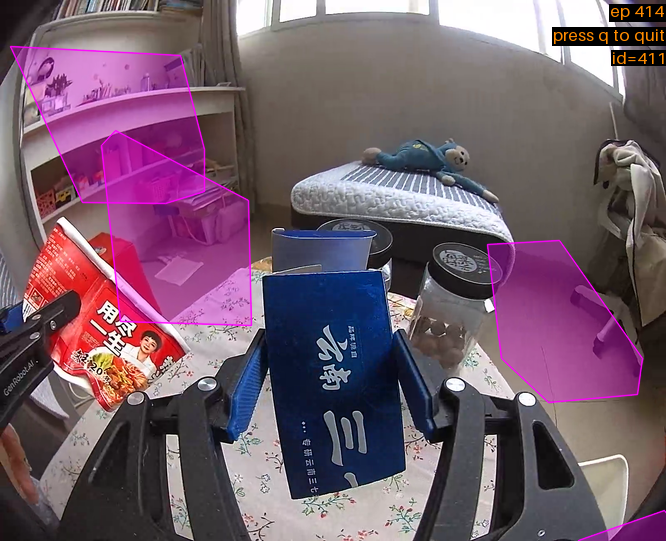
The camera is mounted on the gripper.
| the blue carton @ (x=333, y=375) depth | 9.9 cm. |
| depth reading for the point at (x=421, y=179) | 69.5 cm. |
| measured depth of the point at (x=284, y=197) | 130.2 cm. |
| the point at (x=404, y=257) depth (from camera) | 58.5 cm. |
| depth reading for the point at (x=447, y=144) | 73.4 cm. |
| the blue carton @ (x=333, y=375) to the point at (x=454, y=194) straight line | 64.2 cm. |
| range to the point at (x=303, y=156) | 114.7 cm. |
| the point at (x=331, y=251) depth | 12.8 cm. |
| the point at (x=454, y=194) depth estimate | 59.9 cm. |
